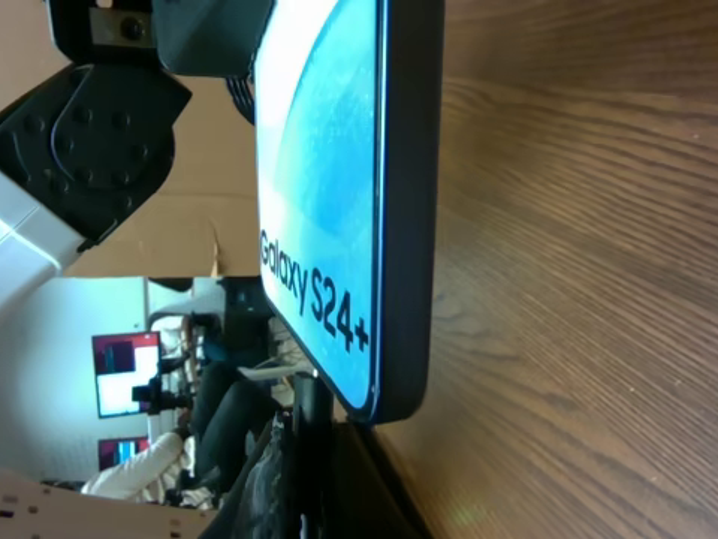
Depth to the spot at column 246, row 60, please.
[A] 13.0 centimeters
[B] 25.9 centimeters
[A] 13.0 centimeters
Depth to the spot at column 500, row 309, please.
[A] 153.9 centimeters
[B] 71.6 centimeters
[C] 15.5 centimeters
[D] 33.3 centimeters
[D] 33.3 centimeters
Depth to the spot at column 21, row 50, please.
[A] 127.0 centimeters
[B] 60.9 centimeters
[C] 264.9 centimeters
[B] 60.9 centimeters
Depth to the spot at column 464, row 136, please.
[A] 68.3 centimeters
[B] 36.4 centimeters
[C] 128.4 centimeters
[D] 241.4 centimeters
[B] 36.4 centimeters
